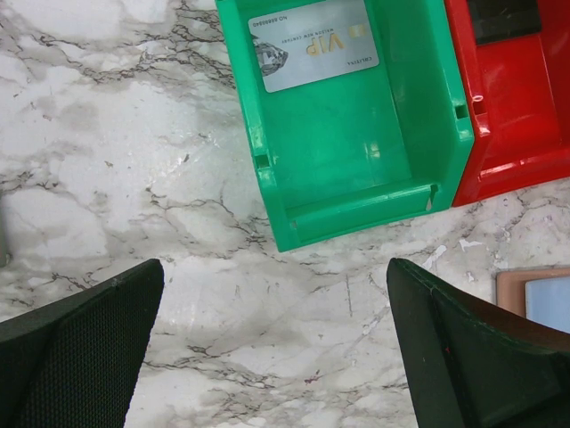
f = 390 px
Question: Relative to the camera, is the silver-grey card @ x=313, y=43 farther off than pixel x=557, y=160? (yes/no)
Answer: Yes.

Question: Estimate, in the real 3D scene, the distance from the silver-grey card @ x=313, y=43 to the green bin @ x=359, y=152. Tell me briefly.
Answer: Approximately 3.4 inches.

Question: please estimate depth for the green bin @ x=359, y=152
Tell me briefly.
Answer: Maybe 11.2 inches.

Question: Tell me whether pixel x=107, y=152 is closer to the camera than pixel x=248, y=111. (yes/no)
Answer: No.

